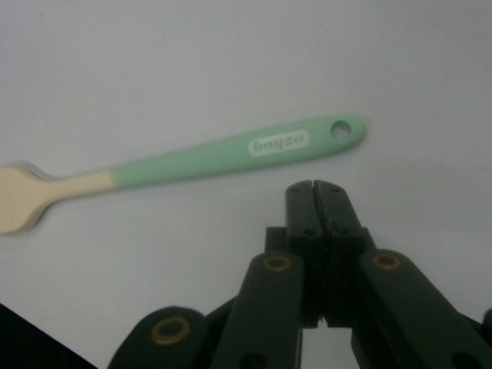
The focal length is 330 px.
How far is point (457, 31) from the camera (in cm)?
12.7
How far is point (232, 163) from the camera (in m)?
0.144
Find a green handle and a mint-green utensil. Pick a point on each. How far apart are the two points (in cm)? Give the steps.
Green handle: at (308, 139), depth ≈ 13.8 cm
Mint-green utensil: at (5, 197), depth ≈ 17.0 cm
Difference across the image ≈ 15.5 cm
Depth difference = 17.0 - 13.8 = 3.2 cm
Distance = √(difference across the image² + depth difference²) = √(15.5² + 3.2²) = 15.8 cm
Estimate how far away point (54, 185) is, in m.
0.164
